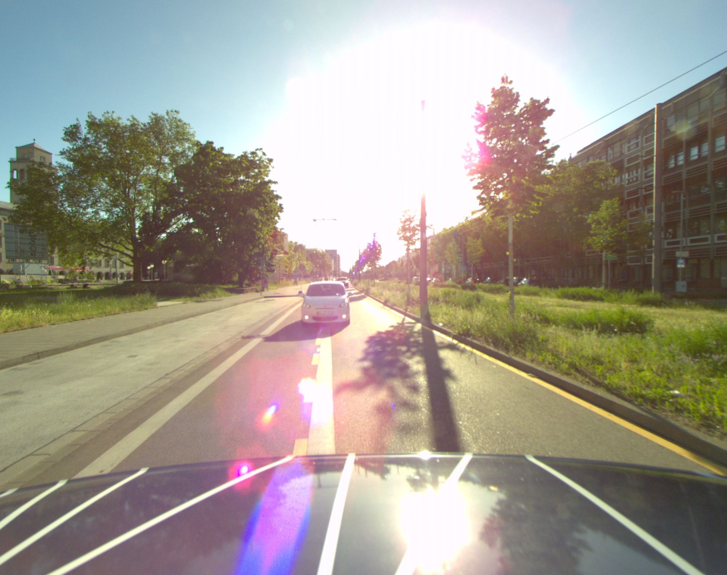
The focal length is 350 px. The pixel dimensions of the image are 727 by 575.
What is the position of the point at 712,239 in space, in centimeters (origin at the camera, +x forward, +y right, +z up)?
(3372, 3283, 452)

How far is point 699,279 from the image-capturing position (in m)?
36.3

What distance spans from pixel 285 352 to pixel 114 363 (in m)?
3.43

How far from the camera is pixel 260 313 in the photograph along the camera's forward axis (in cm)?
1655

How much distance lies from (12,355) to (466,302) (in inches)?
531

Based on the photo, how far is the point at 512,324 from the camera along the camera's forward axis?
8.53 m

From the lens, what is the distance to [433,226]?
1989 cm

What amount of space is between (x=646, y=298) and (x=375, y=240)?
24.8 m

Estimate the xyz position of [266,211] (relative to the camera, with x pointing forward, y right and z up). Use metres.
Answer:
(32.22, -9.26, 7.15)

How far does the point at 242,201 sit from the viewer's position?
2966 cm

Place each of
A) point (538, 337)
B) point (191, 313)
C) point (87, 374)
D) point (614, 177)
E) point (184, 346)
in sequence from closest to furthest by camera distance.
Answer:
point (87, 374)
point (538, 337)
point (184, 346)
point (191, 313)
point (614, 177)

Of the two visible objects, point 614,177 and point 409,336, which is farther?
point 614,177

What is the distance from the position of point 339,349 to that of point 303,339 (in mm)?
1988

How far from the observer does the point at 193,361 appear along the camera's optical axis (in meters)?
7.25

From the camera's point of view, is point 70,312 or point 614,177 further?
point 614,177

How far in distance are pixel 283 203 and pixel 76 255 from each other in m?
27.9

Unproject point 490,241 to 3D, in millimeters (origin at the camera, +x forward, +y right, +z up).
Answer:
(66953, 24085, 8912)

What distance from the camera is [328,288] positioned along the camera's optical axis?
12479 millimetres

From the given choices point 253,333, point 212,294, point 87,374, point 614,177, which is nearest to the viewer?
point 87,374

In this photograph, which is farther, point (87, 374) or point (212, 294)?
point (212, 294)

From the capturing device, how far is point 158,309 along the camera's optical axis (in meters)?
15.8

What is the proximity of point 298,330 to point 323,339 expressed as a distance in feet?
6.87

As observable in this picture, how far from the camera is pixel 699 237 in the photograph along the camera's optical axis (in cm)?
3496
